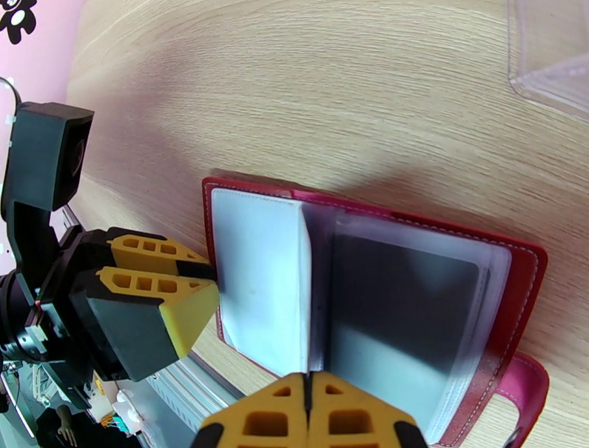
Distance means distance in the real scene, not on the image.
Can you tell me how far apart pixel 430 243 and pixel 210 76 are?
135mm

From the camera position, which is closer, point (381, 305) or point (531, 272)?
point (531, 272)

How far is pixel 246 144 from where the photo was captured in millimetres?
143

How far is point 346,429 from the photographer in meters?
0.070

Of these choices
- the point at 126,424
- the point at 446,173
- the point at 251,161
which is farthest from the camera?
the point at 126,424

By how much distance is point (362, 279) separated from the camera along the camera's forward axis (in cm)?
11.1

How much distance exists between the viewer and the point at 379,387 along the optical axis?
11.5cm

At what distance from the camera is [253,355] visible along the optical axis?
0.165 metres

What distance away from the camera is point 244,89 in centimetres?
13.6

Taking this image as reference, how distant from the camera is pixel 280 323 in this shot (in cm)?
14.4

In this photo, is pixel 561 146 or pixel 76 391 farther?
pixel 76 391

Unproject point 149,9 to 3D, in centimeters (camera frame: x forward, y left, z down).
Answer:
(18.1, 12.0, -17.3)

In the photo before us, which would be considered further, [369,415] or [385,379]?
[385,379]

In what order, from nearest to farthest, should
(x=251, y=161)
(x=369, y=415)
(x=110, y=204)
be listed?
(x=369, y=415), (x=251, y=161), (x=110, y=204)

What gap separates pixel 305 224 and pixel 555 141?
97 mm

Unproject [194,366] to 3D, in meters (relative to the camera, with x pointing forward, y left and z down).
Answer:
(0.238, 0.087, 0.121)

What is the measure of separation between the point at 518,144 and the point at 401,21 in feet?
0.187

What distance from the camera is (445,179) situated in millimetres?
92

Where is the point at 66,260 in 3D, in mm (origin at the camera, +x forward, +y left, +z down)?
(129, 121, 18)

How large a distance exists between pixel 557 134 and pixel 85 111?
0.642 ft

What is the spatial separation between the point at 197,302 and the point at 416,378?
0.105 m

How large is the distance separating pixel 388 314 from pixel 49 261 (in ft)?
0.569

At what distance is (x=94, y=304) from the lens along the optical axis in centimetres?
11.0
